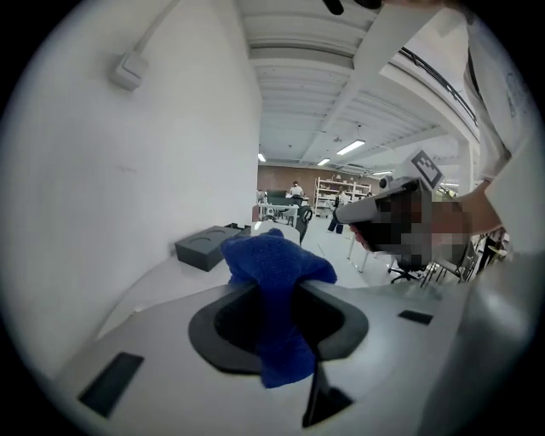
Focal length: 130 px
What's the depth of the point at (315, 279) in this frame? Roughly 9.7 cm
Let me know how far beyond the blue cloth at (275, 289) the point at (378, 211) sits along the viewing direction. Roughly 5.2 cm
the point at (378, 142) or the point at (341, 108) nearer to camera The point at (341, 108)
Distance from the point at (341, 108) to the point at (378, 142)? Roughly 199.9 cm
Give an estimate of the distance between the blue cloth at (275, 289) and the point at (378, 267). Roughly 304.3 cm
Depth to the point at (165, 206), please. Roughly 38.5 cm
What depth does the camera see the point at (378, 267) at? Roughly 203.9 cm
